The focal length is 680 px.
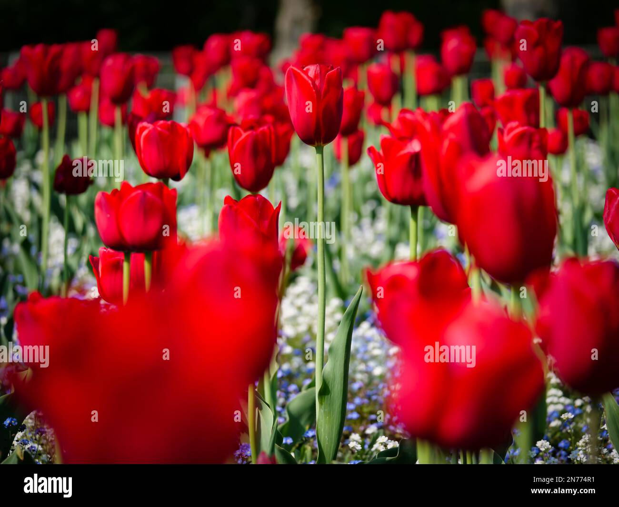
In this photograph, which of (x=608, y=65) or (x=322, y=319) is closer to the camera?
(x=322, y=319)

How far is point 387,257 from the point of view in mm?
3092

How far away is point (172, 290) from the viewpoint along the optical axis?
1.30ft

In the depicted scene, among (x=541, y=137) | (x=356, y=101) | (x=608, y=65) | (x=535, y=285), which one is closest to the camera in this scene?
(x=535, y=285)

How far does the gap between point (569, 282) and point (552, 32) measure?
65.6 inches

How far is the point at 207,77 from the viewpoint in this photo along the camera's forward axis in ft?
13.7

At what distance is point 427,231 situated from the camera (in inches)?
124

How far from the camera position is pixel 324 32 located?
1478 centimetres

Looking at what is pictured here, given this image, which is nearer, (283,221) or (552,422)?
(552,422)

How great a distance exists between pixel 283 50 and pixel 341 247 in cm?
619

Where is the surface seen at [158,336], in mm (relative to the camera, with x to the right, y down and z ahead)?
(-82, 45, 364)

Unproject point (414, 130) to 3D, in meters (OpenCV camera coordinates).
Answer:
(0.22, -0.26, 1.45)

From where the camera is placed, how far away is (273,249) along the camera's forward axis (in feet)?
2.52

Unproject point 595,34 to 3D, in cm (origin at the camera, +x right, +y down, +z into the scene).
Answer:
(404, -310, 955)

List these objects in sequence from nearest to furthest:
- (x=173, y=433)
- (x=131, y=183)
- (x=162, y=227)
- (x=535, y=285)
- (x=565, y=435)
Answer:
(x=173, y=433)
(x=535, y=285)
(x=162, y=227)
(x=565, y=435)
(x=131, y=183)

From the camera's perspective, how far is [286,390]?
229cm

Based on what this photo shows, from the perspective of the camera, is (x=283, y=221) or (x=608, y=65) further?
(x=608, y=65)

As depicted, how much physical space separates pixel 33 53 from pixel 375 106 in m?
1.85

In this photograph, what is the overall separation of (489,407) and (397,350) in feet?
5.65

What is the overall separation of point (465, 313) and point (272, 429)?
0.75m

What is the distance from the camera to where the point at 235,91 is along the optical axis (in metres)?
3.21

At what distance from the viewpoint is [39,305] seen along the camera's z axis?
3.56 feet

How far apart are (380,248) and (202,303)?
330 centimetres
